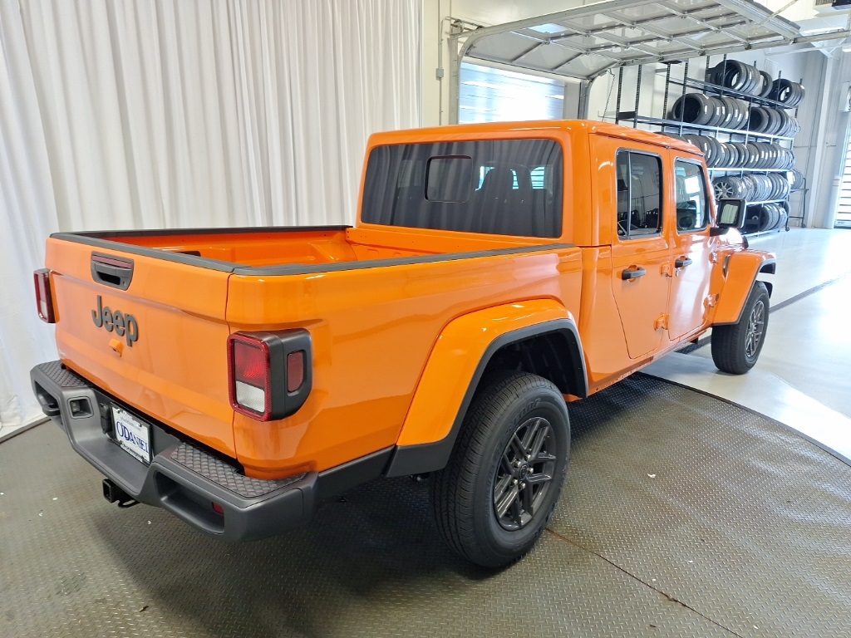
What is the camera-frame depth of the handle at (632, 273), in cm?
310.7
